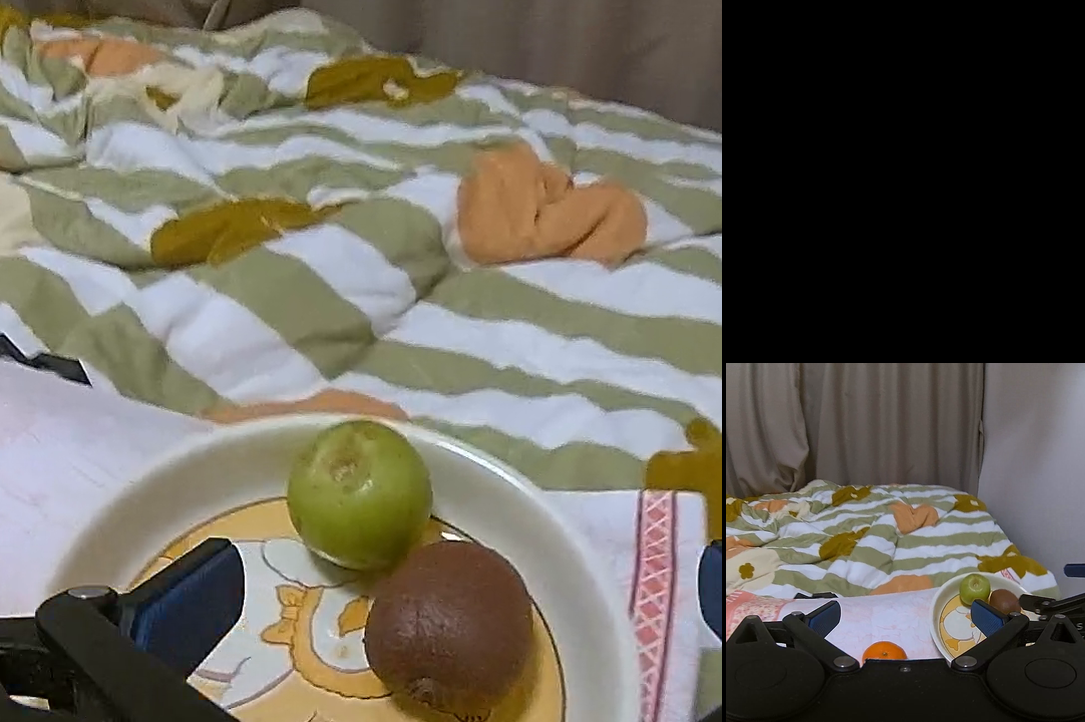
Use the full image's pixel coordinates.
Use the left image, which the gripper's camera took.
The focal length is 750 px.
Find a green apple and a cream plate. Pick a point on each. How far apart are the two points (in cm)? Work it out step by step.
Green apple: pixel (360, 493), depth ≈ 24.5 cm
Cream plate: pixel (110, 521), depth ≈ 24.4 cm
Offset in the image plane ≈ 9.3 cm
Depth offset = 24.5 - 24.4 = 0.1 cm
Straight-line distance = sqrt(offset in the image plane^2 + depth offset^2) = sqrt(9.3^2 + 0.1^2) = 9.3 cm
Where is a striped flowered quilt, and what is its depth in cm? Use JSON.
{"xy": [354, 254], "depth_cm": 68.2}
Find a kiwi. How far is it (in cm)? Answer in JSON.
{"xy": [450, 624], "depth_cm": 21.8}
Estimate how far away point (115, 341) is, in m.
0.559
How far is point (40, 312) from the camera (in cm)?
62.4
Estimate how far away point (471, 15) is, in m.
1.236
